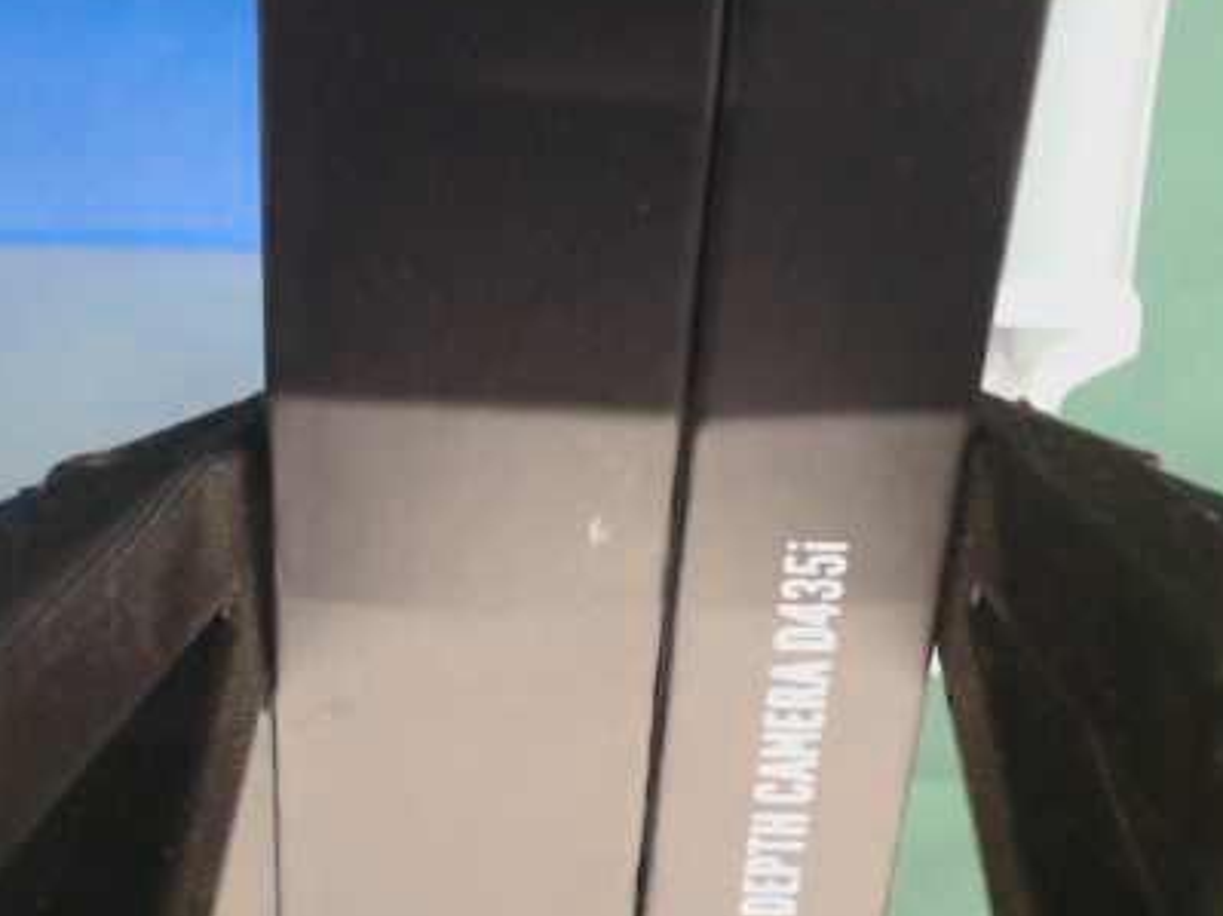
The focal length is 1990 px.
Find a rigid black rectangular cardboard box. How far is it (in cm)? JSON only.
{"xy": [657, 231], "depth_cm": 13.6}
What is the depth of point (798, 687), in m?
0.155
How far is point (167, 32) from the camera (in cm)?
40.2
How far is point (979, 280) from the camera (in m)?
0.138
